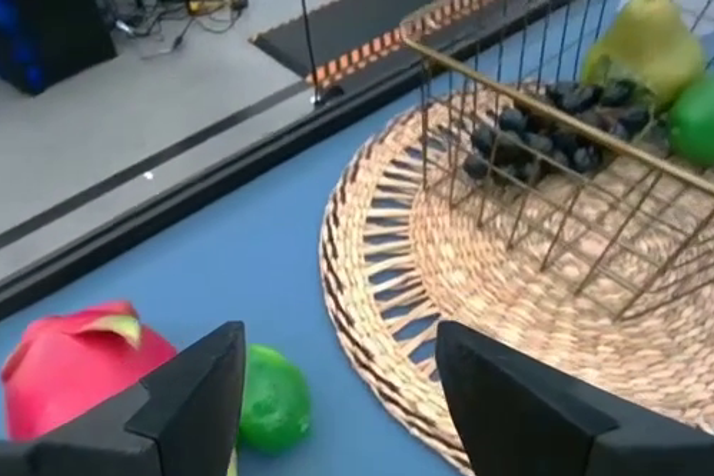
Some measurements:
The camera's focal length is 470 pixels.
Query: With pixel rows counted downward from the top edge, which has the larger row number, the lime or the pear? Return JSON.
Result: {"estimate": "the lime"}
Query: If the photo were rotated a quarter turn counterclockwise, would the pear end up nearer the bottom or top? Return JSON.
Result: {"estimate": "top"}
Query: If each object's y is its pixel distance from the top edge of the image, which is farther from zero, the lime or the pear? Return JSON.
Result: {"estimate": "the lime"}
Query: Does the pear fall inside the right half of the frame? Return JSON.
Result: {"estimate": "yes"}
